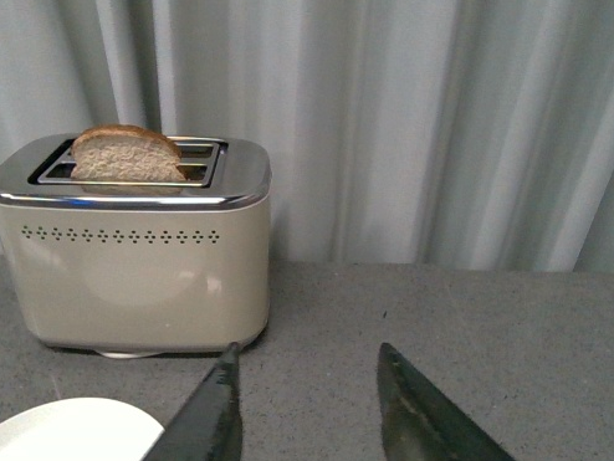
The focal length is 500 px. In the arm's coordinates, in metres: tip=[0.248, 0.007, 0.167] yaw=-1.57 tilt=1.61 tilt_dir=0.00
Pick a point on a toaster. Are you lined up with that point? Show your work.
Toaster: at (136, 257)
Going straight down, the gripper lands: below the image
Gap right in the image ≈ -0.116 m
Gap up in the image ≈ 0.295 m
Image right, in the arm's axes = (cos(yaw), sin(yaw)) = (cos(-1.57), sin(-1.57)) = (0.001, -1.000)
Image up, in the arm's axes = (-sin(yaw), cos(yaw)) = (1.000, 0.001)
Move = gap right × image right + gap up × image up = -0.116 × (0.001, -1.000) + 0.295 × (1.000, 0.001) = (0.295, 0.116) m
Goal = tip + move = (0.248, 0.007) + (0.295, 0.116) = (0.543, 0.123) m
Distance to move = √(0.295² + 0.116²) = 0.317 m
Lined up (within 0.02 m)? 0.317 ≥ 0.02, so no
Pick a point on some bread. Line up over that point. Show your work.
Bread: at (126, 155)
Going straight down, the gripper lands: below the image
Gap right in the image ≈ -0.120 m
Gap up in the image ≈ 0.326 m
Image right, in the arm's axes = (cos(yaw), sin(yaw)) = (cos(-1.57), sin(-1.57)) = (0.001, -1.000)
Image up, in the arm's axes = (-sin(yaw), cos(yaw)) = (1.000, 0.001)
Move = gap right × image right + gap up × image up = -0.120 × (0.001, -1.000) + 0.326 × (1.000, 0.001) = (0.326, 0.120) m
Goal = tip + move = (0.248, 0.007) + (0.326, 0.120) = (0.574, 0.127) m
Distance to move = √(0.326² + 0.120²) = 0.347 m
Lined up before the move (within 0.02 m)? 0.347 ≥ 0.02, so no
